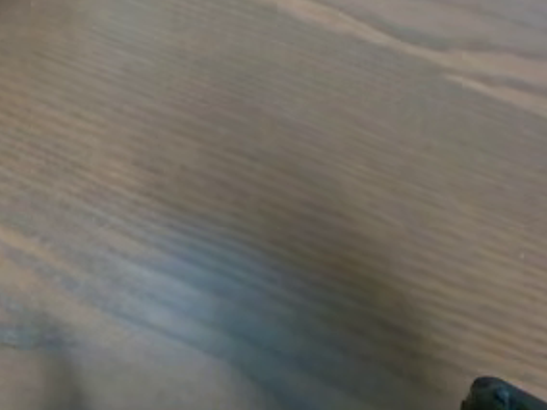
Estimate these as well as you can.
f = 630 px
depth reading for the spot at pixel (x=542, y=195) (cm): 28.9
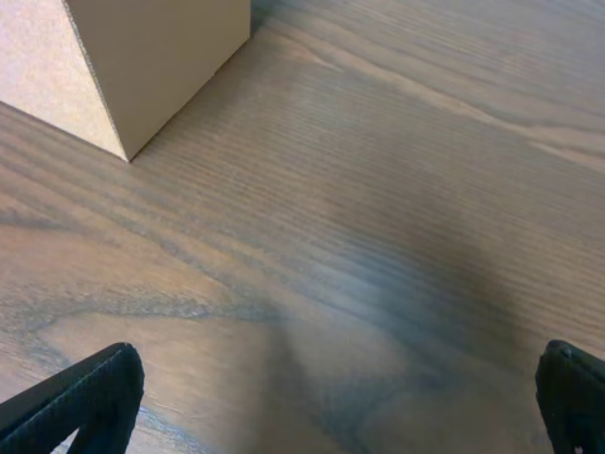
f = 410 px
depth reading for the spot at pixel (x=528, y=245) (cm): 23.2
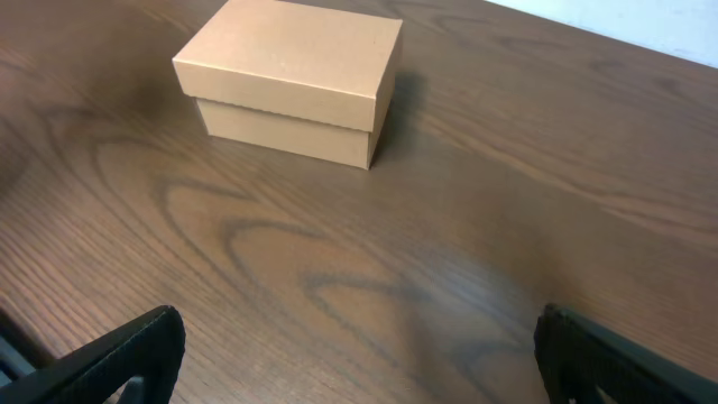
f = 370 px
depth reading for the spot at pixel (x=669, y=89) (cm): 49.0
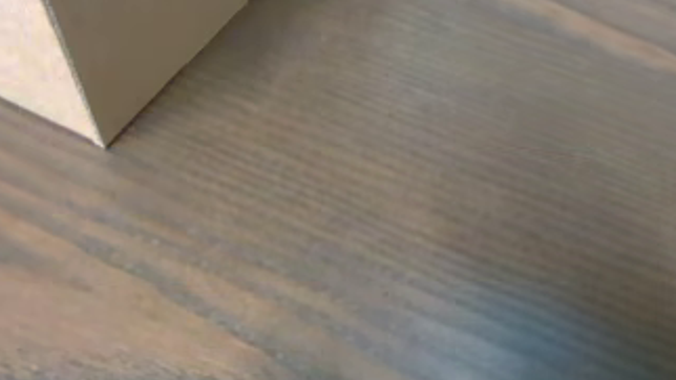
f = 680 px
depth reading for the spot at pixel (x=40, y=261) (cm): 21.6
